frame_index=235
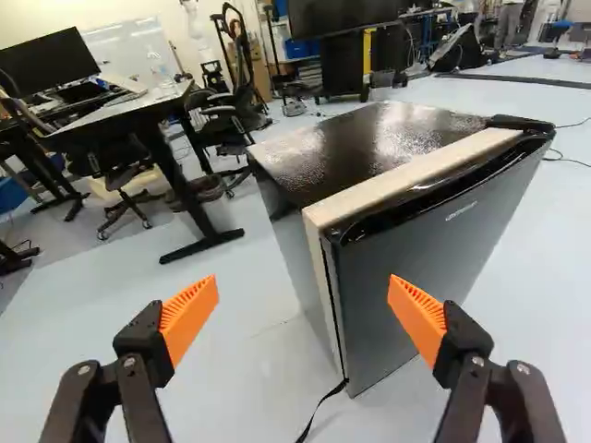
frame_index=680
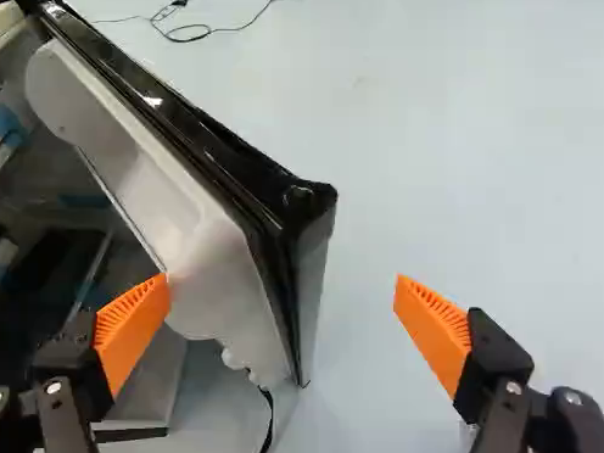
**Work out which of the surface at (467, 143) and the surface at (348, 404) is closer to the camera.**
surface at (348, 404)

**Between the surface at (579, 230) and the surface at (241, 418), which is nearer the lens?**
surface at (241, 418)

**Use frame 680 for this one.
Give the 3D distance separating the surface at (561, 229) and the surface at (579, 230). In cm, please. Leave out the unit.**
5.9

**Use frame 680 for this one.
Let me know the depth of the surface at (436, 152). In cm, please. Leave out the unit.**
129.9

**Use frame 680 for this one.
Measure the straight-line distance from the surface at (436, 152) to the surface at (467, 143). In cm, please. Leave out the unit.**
16.5

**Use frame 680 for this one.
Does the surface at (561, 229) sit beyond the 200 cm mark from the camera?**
no

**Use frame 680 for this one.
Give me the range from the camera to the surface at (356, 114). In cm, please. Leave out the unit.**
144.9

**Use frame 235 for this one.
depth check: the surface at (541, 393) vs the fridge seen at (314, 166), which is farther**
fridge seen at (314, 166)

